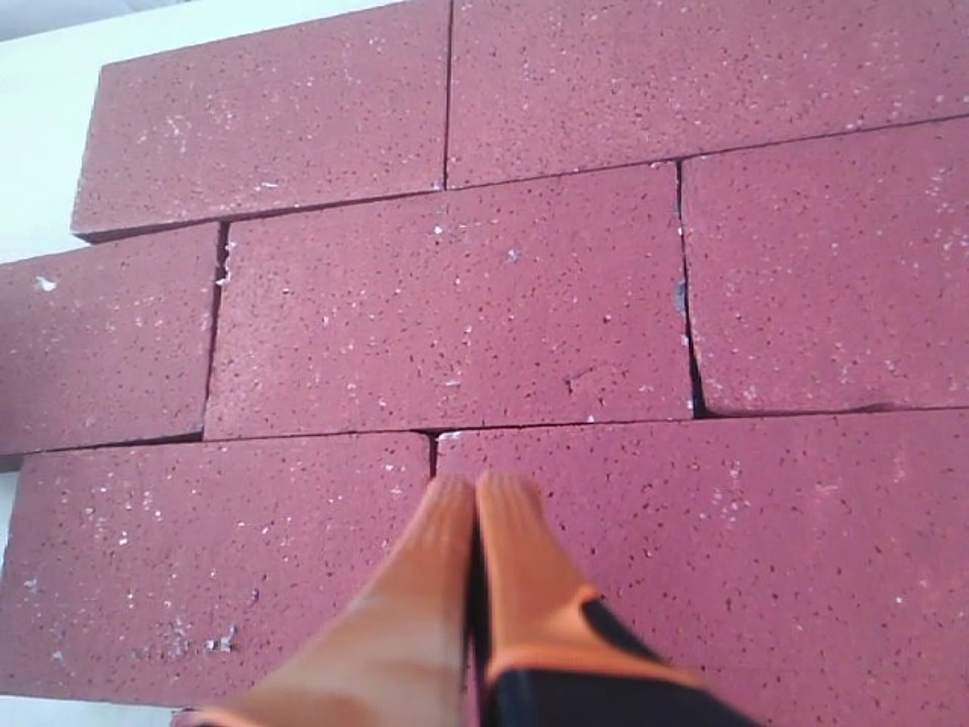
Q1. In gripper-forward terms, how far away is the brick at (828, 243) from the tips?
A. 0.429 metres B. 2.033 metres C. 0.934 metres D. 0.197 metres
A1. D.

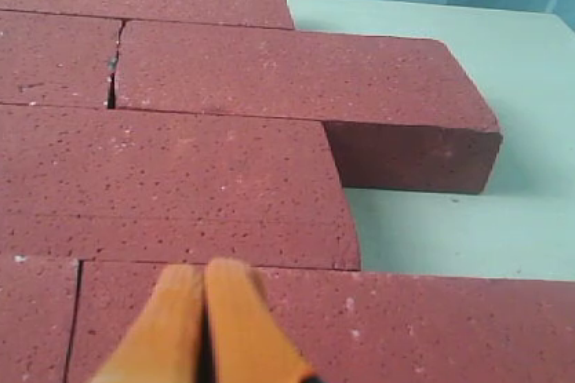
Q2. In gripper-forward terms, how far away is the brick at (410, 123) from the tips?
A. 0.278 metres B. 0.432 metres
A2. A.

